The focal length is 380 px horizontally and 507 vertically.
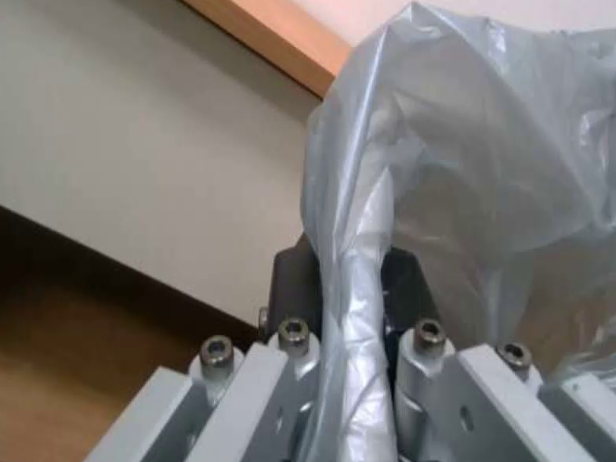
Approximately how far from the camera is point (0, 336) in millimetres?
420

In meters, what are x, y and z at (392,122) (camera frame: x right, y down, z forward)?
(0.028, -0.027, 0.126)

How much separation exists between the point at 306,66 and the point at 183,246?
12.8 centimetres

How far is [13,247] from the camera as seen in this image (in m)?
0.50

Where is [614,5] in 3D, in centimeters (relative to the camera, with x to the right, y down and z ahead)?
(44.3, -24.4, 55.0)

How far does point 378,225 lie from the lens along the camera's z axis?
11.6 centimetres

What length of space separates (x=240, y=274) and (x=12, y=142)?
0.511 feet

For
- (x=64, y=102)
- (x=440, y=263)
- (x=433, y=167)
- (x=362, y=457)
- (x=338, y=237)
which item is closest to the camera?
(x=362, y=457)

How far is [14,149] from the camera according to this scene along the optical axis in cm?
23.7

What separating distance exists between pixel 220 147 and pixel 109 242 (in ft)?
0.32

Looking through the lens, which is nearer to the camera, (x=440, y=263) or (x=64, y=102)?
(x=440, y=263)

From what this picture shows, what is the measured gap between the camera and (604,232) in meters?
0.14

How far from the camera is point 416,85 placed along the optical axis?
125mm

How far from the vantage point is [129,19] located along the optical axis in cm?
21.6

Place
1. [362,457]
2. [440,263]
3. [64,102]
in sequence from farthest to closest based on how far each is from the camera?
[64,102], [440,263], [362,457]

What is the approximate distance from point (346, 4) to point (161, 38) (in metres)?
0.36

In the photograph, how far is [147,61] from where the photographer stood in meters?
0.22

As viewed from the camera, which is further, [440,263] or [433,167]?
[440,263]

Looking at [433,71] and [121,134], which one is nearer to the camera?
[433,71]

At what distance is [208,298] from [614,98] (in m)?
0.25

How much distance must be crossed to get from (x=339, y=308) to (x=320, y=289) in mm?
13

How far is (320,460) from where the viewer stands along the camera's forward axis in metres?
0.09

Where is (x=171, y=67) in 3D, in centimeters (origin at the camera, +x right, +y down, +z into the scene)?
(-8.0, -7.2, 22.7)
